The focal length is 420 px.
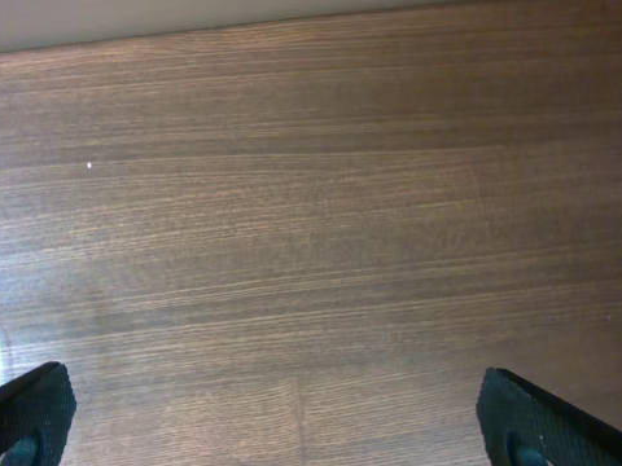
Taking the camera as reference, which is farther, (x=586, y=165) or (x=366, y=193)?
(x=586, y=165)

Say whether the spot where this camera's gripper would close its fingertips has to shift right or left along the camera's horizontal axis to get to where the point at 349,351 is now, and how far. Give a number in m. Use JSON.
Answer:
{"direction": "right", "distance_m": 0.035}

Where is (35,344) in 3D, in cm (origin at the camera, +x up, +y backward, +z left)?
(-7.8, -27.5, 19.1)

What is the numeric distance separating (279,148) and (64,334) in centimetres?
21.0

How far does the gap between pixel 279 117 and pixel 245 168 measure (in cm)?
5.3

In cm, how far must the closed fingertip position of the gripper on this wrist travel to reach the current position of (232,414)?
21.6

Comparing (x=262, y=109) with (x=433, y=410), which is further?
(x=262, y=109)

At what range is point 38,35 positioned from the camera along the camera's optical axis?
12.47 inches

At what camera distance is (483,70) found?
0.379 metres

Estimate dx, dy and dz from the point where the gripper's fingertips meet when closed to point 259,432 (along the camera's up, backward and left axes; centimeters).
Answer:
(-10.3, -19.1, 2.7)

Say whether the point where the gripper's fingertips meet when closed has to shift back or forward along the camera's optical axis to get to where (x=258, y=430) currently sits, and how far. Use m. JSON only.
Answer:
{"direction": "forward", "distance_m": 0.191}

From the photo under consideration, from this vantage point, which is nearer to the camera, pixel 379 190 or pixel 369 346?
pixel 369 346

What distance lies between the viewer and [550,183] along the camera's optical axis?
0.362 metres

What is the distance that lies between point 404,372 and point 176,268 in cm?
18.2

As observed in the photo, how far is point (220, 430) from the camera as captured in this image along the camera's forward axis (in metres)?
0.282

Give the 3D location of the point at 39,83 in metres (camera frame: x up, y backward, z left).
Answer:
(0.120, -0.317, 0.217)

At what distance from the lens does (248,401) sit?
0.289 metres

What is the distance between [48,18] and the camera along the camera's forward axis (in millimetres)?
306

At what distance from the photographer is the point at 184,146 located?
12.71 inches

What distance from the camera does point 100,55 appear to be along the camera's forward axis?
330mm

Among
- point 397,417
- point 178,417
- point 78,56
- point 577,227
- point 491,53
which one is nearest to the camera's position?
point 178,417

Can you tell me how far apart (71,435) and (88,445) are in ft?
0.044

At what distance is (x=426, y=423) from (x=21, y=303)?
299 millimetres

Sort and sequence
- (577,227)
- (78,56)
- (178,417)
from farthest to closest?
1. (577,227)
2. (78,56)
3. (178,417)

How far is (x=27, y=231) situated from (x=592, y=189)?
1.471ft

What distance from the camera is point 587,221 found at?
1.178ft

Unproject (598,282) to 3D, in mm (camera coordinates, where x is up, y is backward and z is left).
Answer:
(-39, -348, -224)
